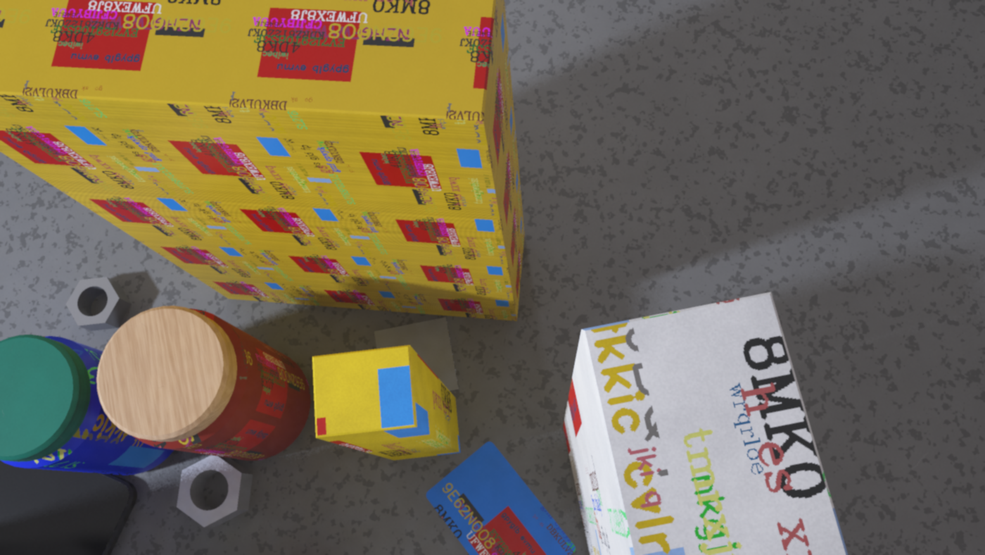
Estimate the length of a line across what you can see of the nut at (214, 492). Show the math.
True size: about 4.3 cm
Edge pixels: (179, 487), (249, 497)
Size in pixels = sqrt((249 - 179)^2 + (497 - 487)^2) = 71 px
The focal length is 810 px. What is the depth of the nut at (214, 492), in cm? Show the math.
Distance from the camera = focal length * true size / size in pixels = 810 * 4.3 / 71 = 49.1 cm
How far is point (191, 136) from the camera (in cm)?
29.3
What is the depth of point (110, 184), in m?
0.351
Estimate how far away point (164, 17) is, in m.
0.276
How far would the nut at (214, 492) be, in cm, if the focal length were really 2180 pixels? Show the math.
Distance from the camera = focal length * true size / size in pixels = 2180 * 4.3 / 71 = 132.0 cm
